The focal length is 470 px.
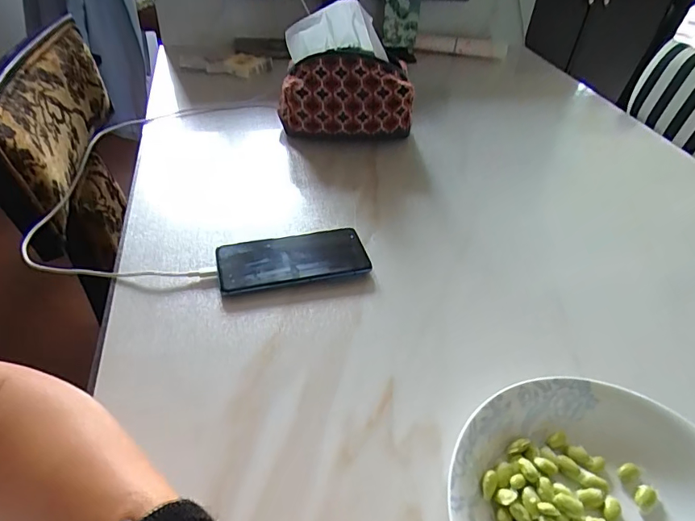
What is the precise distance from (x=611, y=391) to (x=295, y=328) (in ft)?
0.820

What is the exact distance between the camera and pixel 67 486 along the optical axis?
8.94 inches

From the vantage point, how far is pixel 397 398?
14.58 inches

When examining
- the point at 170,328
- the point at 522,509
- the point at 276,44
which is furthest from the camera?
the point at 276,44

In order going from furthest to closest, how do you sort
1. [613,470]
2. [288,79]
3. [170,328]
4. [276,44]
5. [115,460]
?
[276,44]
[288,79]
[170,328]
[613,470]
[115,460]

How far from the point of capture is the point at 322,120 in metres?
0.656

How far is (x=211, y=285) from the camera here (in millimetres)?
444

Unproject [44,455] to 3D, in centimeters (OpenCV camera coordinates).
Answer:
(-15.4, 9.9, 23.9)

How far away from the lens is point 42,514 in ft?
0.770

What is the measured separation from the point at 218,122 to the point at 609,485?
0.708 m

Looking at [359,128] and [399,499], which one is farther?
[359,128]

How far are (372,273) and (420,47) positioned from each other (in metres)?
0.769

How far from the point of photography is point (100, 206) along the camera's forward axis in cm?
80.9

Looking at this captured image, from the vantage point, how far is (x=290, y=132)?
691 millimetres

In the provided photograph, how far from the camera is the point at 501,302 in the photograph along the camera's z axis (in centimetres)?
45.2

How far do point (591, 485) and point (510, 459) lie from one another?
0.053 m

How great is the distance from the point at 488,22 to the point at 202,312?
103.5cm

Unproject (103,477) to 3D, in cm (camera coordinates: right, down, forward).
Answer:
(-12.0, 10.7, 23.1)

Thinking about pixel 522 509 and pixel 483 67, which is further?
pixel 483 67

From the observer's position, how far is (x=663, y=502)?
0.999 ft

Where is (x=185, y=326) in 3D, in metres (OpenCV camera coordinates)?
(-0.139, 0.056, 0.403)

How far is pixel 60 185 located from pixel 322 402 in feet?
1.609
